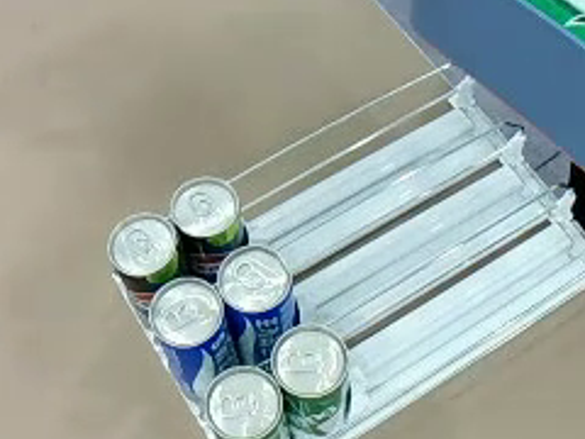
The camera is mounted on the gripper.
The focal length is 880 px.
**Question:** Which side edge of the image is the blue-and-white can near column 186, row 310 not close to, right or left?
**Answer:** right

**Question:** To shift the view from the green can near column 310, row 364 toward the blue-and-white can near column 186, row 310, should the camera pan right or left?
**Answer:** left

